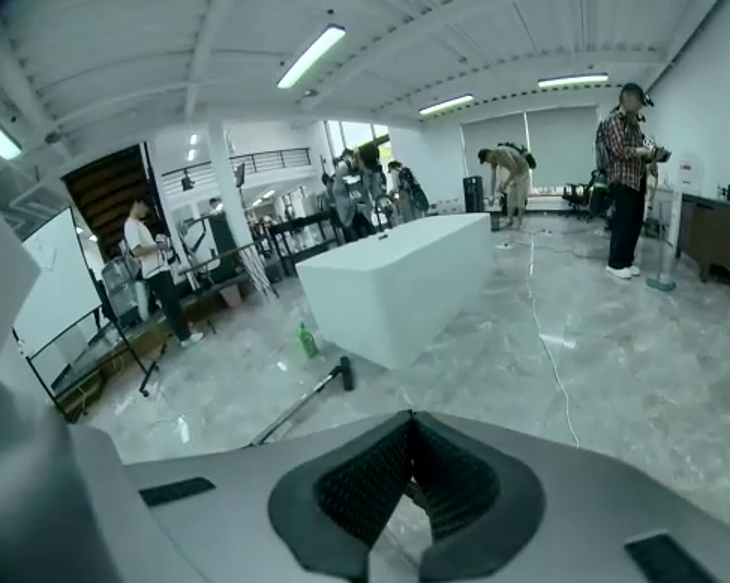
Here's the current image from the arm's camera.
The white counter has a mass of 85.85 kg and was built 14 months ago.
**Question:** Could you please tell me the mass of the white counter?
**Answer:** 85.85 kg

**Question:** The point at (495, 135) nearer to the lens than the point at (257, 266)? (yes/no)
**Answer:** No.

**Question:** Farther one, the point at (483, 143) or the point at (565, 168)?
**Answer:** The point at (483, 143).

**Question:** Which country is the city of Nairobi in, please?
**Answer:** Kenya

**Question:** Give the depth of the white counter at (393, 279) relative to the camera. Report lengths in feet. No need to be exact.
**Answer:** About 3 feet.

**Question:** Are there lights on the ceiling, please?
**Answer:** Yes, there are.

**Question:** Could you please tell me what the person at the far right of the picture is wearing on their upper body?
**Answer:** The person at the far right is wearing a plaid shirt.

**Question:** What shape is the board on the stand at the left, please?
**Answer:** The board is rectangular.

